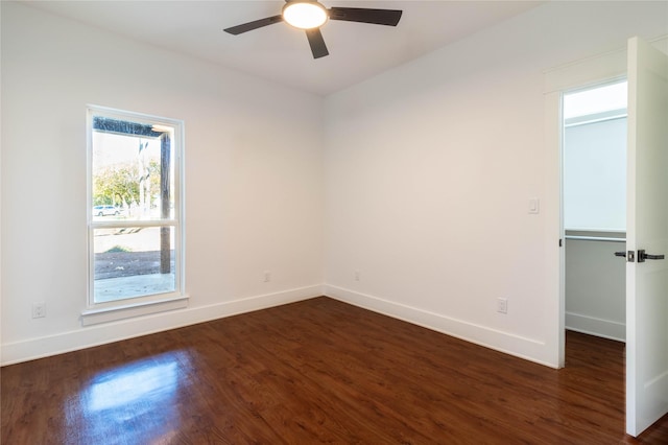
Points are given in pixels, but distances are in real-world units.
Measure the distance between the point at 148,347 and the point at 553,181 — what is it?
11.8 feet

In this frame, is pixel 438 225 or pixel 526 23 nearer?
pixel 526 23

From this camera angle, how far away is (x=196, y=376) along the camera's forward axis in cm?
242

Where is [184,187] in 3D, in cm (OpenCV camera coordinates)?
(-155, -36, 346)

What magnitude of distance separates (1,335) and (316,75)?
376 cm

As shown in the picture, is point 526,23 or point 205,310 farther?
point 205,310

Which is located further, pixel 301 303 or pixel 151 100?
pixel 301 303

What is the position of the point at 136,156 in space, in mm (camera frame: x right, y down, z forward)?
(-1937, -649, 3281)

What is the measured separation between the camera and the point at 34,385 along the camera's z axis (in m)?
2.27

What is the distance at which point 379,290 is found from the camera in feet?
13.0

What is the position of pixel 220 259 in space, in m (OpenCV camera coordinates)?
(-1.26, 0.41, 3.73)

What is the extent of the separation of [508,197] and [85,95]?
3.72 metres

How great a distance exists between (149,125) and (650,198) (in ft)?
13.0

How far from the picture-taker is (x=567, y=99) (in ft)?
10.2

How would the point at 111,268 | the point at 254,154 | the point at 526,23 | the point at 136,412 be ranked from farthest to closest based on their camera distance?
the point at 254,154
the point at 111,268
the point at 526,23
the point at 136,412

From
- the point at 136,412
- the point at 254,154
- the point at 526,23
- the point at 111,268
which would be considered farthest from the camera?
the point at 254,154

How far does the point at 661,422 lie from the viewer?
190cm

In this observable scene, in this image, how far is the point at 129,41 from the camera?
310 centimetres

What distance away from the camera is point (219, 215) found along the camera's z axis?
3.71 m

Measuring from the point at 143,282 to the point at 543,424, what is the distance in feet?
11.3

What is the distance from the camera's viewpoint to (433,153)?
336 cm

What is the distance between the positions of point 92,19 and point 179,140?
1160 mm

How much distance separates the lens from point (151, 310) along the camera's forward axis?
3.29 m
